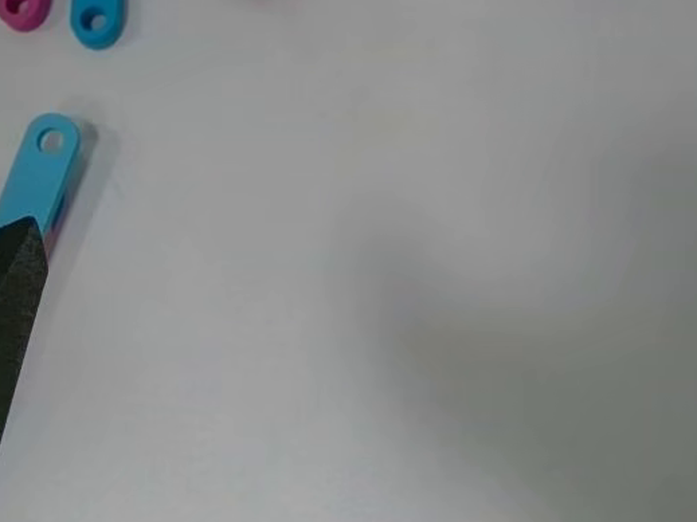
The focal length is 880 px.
pixel (3, 102) depth (from camera): 0.317 meters
pixel (603, 105) camera depth: 0.293 meters
measured distance the lone blue bar at (38, 168) to pixel (451, 93): 0.143 meters
depth at pixel (451, 93): 0.299 meters
pixel (100, 98) camera distance: 0.313 meters
spatial distance pixel (556, 122) to pixel (55, 23): 0.185 meters
pixel (556, 122) observed depth: 0.293 meters
true distance pixel (603, 105) to pixel (100, 98): 0.175 meters
